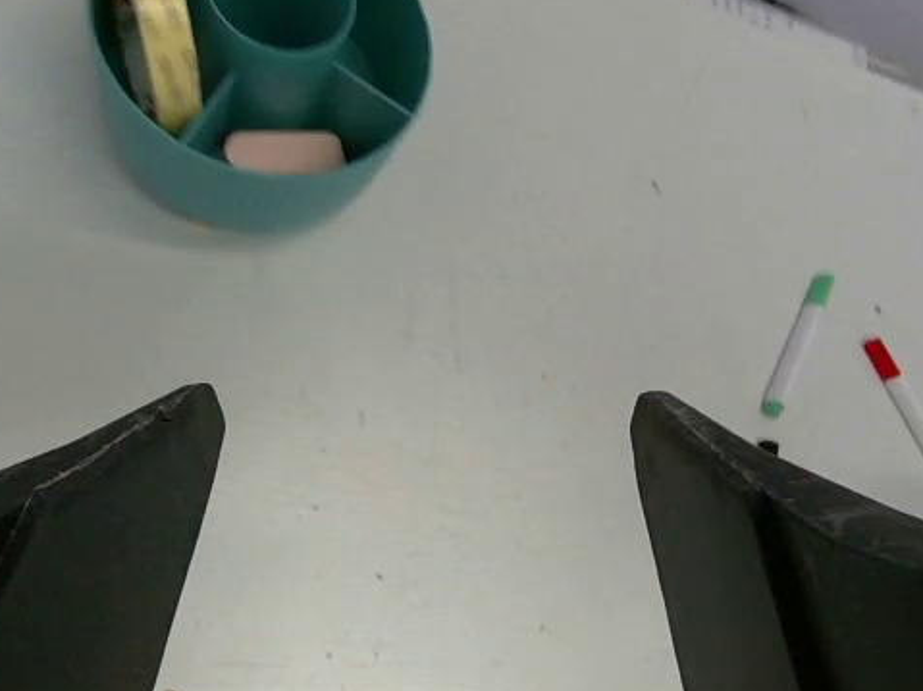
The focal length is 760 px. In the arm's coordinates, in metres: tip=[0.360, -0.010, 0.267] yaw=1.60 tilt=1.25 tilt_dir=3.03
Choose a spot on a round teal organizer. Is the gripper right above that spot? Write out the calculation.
Round teal organizer: at (316, 74)
Where the gripper would land: (243, 512)
Offset right in the picture ~ -0.002 m
Offset up in the picture ~ 0.173 m
Picture right, in the arm's axes = (cos(yaw), sin(yaw)) = (cos(1.60), sin(1.60)) = (-0.029, 1.000)
Picture up, in the arm's axes = (-sin(yaw), cos(yaw)) = (-1.000, -0.029)
Move = offset right * picture right + offset up * picture up = -0.002 * (-0.029, 1.000) + 0.173 * (-1.000, -0.029) = (-0.173, -0.007) m
Goal = tip + move = (0.360, -0.010) + (-0.173, -0.007) = (0.187, -0.017) m
Distance to move = sqrt((-0.173)**2 + (-0.007)**2) = 0.173 m
Lined up (within 0.02 m)? 0.173 >= 0.02, so no
